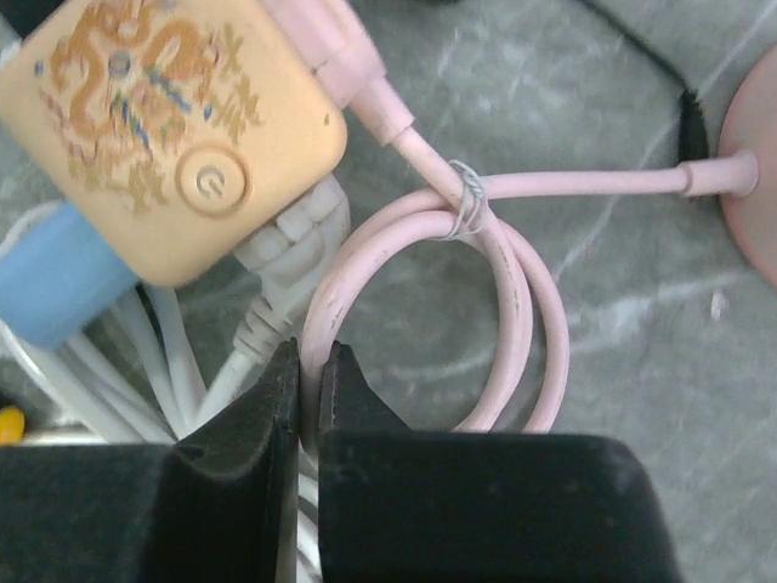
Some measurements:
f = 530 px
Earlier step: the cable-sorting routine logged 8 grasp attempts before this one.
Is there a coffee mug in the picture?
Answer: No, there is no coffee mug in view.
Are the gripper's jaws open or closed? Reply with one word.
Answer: Closed
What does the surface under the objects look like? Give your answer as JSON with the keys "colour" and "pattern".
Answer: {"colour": "grey", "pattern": "marbled with pale veins"}
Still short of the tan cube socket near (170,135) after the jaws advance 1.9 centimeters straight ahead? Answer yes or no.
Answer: No.
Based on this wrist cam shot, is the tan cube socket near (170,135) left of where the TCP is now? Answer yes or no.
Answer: Yes.
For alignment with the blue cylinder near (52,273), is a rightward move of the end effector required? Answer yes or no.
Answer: No.
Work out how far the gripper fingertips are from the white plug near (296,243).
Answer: 3.8 centimeters.
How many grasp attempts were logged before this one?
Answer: 8 grasp attempts
